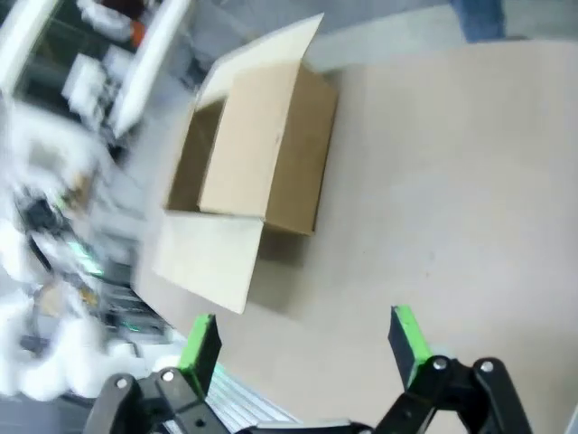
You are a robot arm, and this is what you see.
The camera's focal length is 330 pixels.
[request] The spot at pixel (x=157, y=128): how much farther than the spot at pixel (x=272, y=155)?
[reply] 3332 millimeters
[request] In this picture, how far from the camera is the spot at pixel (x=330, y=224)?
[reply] 485 millimeters
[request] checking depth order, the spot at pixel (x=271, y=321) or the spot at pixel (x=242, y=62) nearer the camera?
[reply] The spot at pixel (x=271, y=321)
